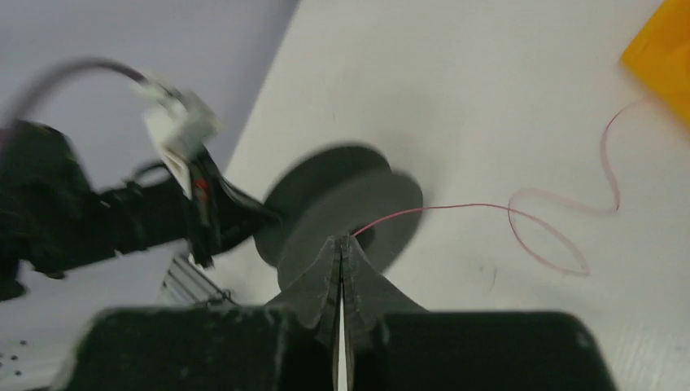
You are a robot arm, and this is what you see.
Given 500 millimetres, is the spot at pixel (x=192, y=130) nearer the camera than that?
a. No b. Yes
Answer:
b. Yes
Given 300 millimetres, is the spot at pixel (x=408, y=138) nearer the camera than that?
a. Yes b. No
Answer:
b. No
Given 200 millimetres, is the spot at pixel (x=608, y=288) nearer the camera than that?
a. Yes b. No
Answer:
b. No
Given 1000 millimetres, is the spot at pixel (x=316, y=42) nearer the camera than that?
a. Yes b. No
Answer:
a. Yes
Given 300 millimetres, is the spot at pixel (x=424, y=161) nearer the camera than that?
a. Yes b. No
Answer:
b. No
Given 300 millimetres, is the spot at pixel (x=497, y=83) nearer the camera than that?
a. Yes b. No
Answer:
b. No
